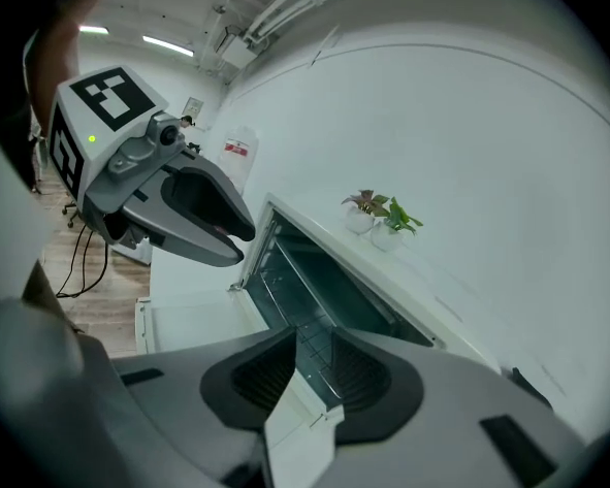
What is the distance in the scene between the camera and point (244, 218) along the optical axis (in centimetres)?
15.0

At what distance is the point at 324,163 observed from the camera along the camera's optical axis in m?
0.741

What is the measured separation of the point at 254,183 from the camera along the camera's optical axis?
119.2 cm

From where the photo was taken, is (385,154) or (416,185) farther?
(385,154)

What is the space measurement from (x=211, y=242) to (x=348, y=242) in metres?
0.152

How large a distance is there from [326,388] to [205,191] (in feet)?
1.186

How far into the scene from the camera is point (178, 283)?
30.7 centimetres

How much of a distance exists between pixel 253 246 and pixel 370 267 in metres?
0.249

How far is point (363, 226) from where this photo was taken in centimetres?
28.2

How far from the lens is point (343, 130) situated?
67.7 cm

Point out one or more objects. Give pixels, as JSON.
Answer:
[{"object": "wire rack", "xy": [286, 298]}]

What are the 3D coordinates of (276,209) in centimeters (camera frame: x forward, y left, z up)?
(28.7, 5.4, 6.4)

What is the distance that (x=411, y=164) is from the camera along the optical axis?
474 mm

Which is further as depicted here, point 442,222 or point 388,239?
point 442,222

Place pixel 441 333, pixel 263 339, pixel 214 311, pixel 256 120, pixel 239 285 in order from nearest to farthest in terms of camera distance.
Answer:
pixel 263 339
pixel 441 333
pixel 214 311
pixel 239 285
pixel 256 120

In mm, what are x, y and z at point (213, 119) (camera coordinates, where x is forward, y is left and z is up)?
(3334, 2564, 3489)

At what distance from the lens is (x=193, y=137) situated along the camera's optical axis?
123.82 inches

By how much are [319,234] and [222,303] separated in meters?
0.280
